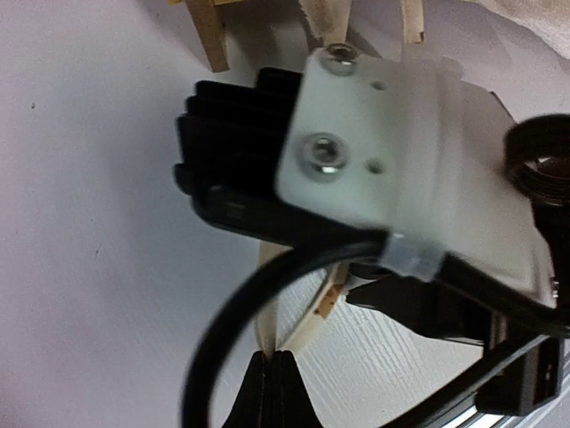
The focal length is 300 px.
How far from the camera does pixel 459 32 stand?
0.167 metres

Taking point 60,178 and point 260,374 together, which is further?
point 60,178

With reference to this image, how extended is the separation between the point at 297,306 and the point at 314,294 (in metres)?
0.011

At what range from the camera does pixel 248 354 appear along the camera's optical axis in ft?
0.525

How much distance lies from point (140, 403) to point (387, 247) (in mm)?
197

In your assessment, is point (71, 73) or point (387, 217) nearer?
point (387, 217)

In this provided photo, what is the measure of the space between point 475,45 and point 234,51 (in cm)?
17.3

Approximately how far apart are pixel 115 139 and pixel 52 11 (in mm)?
144

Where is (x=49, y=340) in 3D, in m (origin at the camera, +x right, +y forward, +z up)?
(-0.158, 0.157, -0.091)

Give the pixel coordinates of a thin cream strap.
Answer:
[266,308]

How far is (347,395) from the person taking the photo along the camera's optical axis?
161 millimetres

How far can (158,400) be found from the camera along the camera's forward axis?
158mm

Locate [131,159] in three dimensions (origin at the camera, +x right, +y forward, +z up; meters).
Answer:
(-0.084, 0.160, 0.029)

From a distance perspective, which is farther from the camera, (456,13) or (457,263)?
(456,13)

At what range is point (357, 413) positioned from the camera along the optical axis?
0.527 ft

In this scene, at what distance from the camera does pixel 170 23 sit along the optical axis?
162mm

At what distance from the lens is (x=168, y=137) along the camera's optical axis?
0.529 feet

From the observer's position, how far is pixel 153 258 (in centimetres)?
16.0
